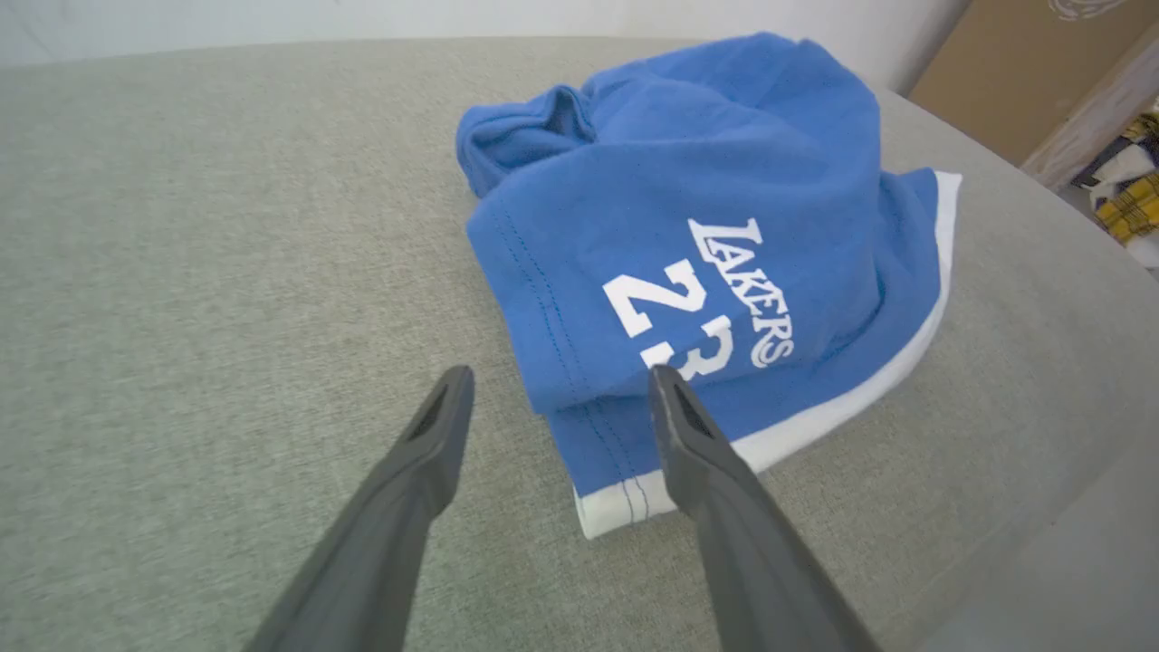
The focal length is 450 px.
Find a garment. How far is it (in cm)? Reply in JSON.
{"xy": [702, 238], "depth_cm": 14.7}
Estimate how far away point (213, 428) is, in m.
0.13
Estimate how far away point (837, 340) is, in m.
0.17
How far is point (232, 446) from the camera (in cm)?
13.0
